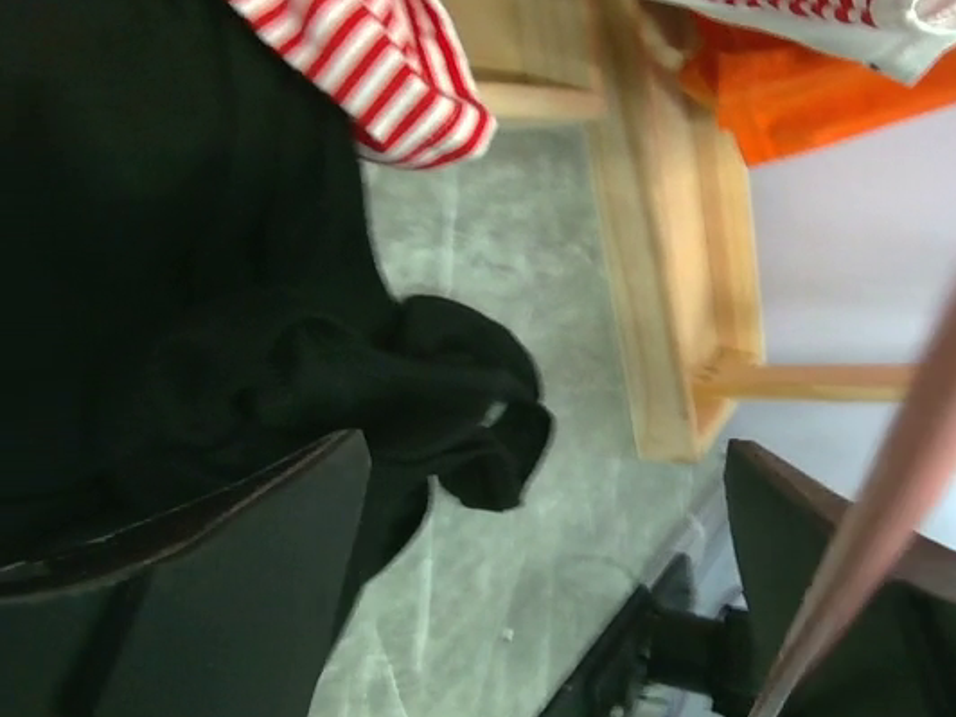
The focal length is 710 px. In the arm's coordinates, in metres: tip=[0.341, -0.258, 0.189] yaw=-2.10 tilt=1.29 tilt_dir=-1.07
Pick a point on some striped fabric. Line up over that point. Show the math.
Striped fabric: pixel (342, 2)
Spot straight below the gripper: (160, 440)
Offset right in the picture ≈ 0.002 m
Offset up in the picture ≈ 0.124 m
Picture right, in the arm's axes = (cos(yaw), sin(yaw)) = (cos(-2.10), sin(-2.10)) = (-0.505, -0.863)
Picture up, in the arm's axes = (-sin(yaw), cos(yaw)) = (0.863, -0.505)
Move = offset right × picture right + offset up × picture up = 0.002 × (-0.505, -0.863) + 0.124 × (0.863, -0.505) = (0.106, -0.064) m
Goal = tip + move = (0.341, -0.258) + (0.106, -0.064) = (0.447, -0.322) m
Distance to move = √(0.106² + (-0.064)²) = 0.124 m
Lined up before moving (within 0.02 m)? 0.124 ≥ 0.02, so no
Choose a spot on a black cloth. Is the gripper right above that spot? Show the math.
Black cloth: pixel (205, 322)
Spot straight below the gripper: (160, 440)
Offset right in the picture ≈ 0.005 m
Offset up in the picture ≈ 0.038 m
Picture right, in the arm's axes = (cos(yaw), sin(yaw)) = (cos(-2.10), sin(-2.10)) = (-0.505, -0.863)
Picture up, in the arm's axes = (-sin(yaw), cos(yaw)) = (0.863, -0.505)
Move = offset right × picture right + offset up × picture up = 0.005 × (-0.505, -0.863) + 0.038 × (0.863, -0.505) = (0.030, -0.024) m
Goal = tip + move = (0.341, -0.258) + (0.030, -0.024) = (0.371, -0.282) m
Distance to move = √(0.030² + (-0.024)²) = 0.038 m
Lined up (within 0.02 m)? 0.038 ≥ 0.02, so no
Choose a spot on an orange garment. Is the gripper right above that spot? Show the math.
Orange garment: pixel (744, 70)
Spot straight below the gripper: (160, 440)
Offset right in the picture ≈ 0.174 m
Offset up in the picture ≈ 0.168 m
Picture right, in the arm's axes = (cos(yaw), sin(yaw)) = (cos(-2.10), sin(-2.10)) = (-0.505, -0.863)
Picture up, in the arm's axes = (-sin(yaw), cos(yaw)) = (0.863, -0.505)
Move = offset right × picture right + offset up × picture up = 0.174 × (-0.505, -0.863) + 0.168 × (0.863, -0.505) = (0.057, -0.235) m
Goal = tip + move = (0.341, -0.258) + (0.057, -0.235) = (0.398, -0.493) m
Distance to move = √(0.057² + (-0.235)²) = 0.242 m
Lined up (within 0.02 m)? 0.242 ≥ 0.02, so no
